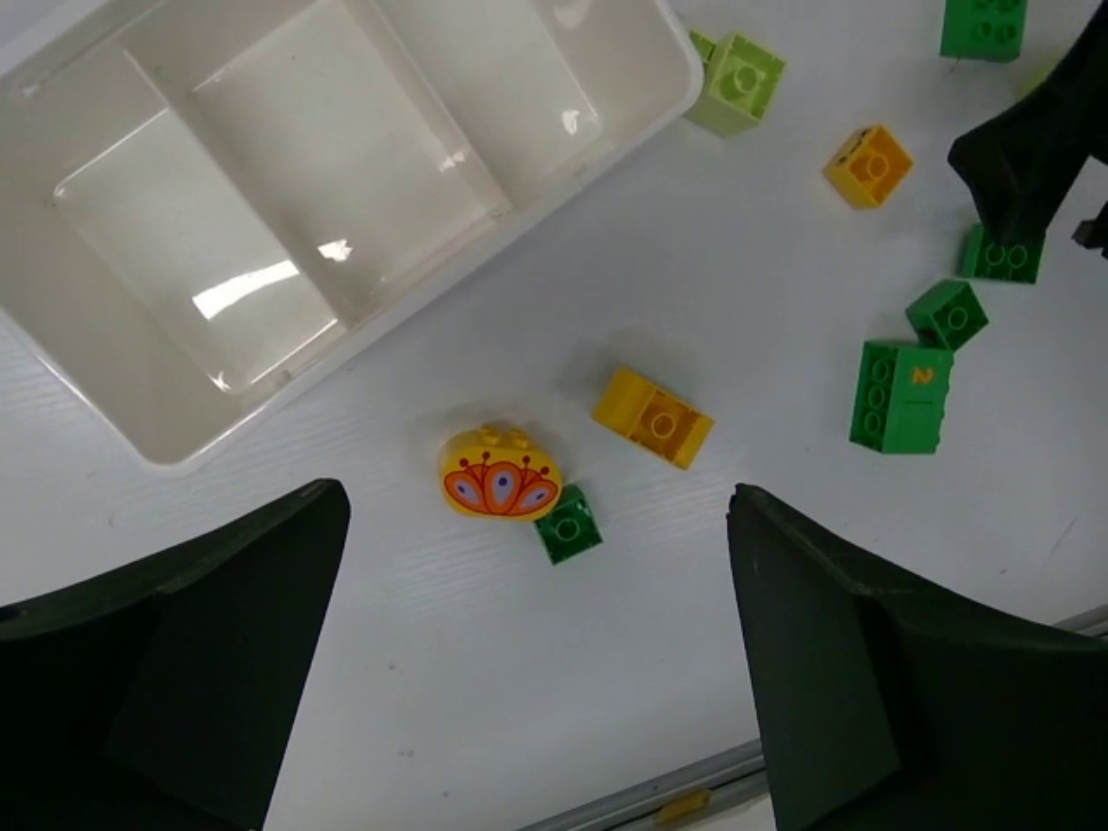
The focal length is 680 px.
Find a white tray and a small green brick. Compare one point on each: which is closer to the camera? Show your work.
White tray: pixel (244, 182), depth ≈ 31.0 cm
Small green brick: pixel (947, 315), depth ≈ 40.1 cm
Compare the depths: 31.0 < 40.1
Closer to the camera: white tray
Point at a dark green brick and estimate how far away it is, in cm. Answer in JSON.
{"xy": [987, 260], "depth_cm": 39.7}
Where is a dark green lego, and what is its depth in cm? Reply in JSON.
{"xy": [982, 30], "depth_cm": 36.7}
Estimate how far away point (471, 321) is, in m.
0.36
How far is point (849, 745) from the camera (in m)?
0.08
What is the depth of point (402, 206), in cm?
33.7
